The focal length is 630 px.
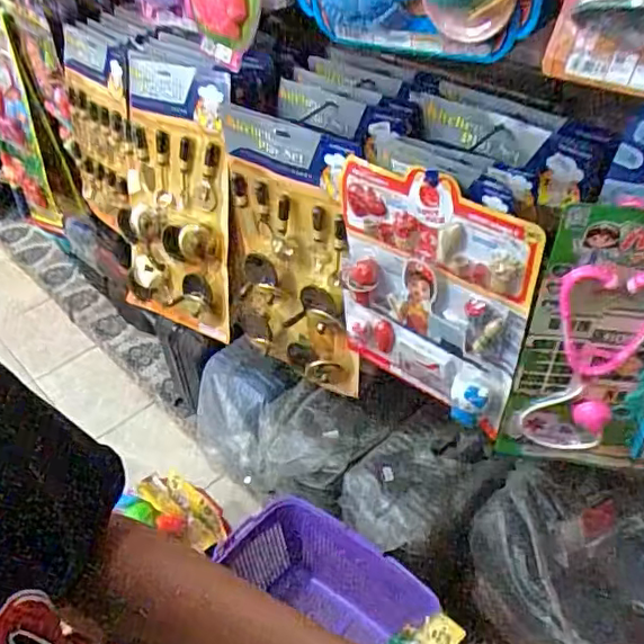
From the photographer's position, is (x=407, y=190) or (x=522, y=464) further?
(x=522, y=464)

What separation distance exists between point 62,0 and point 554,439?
1.405 meters

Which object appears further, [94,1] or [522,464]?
[94,1]

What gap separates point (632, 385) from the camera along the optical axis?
0.783m

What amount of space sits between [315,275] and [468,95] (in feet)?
1.234

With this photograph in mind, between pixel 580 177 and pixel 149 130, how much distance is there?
77.7cm

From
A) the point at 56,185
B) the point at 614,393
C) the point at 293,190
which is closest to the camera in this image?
the point at 614,393

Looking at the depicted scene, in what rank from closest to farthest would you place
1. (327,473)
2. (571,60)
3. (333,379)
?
(571,60) < (333,379) < (327,473)

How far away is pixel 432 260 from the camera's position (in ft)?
2.836

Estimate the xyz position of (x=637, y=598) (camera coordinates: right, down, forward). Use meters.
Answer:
(0.554, 0.485, 1.104)

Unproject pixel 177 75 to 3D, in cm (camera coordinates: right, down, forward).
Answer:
(-25.3, -43.0, 110.0)

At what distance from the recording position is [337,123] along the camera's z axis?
1.024m

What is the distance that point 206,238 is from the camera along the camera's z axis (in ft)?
3.934

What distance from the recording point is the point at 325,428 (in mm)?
1373

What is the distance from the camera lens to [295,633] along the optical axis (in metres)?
0.390

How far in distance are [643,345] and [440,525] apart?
642 millimetres

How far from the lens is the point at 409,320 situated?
3.123ft

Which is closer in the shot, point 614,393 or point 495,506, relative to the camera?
point 614,393

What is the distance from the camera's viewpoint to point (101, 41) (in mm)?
1311

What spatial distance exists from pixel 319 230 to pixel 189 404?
1074 millimetres

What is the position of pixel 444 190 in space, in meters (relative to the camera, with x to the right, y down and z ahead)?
(0.151, -0.163, 0.779)

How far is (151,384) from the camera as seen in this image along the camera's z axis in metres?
2.137

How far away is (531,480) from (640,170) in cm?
70.5
